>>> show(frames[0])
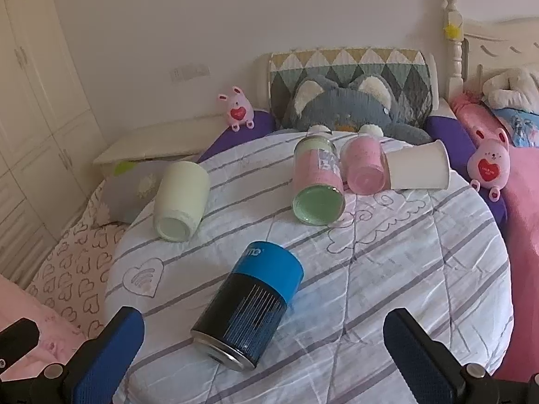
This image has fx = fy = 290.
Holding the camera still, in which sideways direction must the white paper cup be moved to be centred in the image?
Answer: left
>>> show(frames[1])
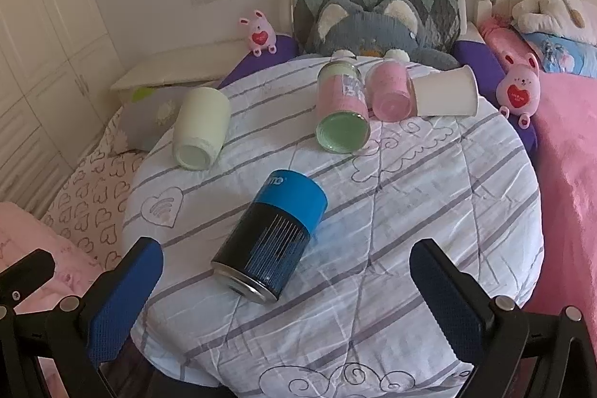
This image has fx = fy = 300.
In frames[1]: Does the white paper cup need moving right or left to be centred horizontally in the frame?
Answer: left
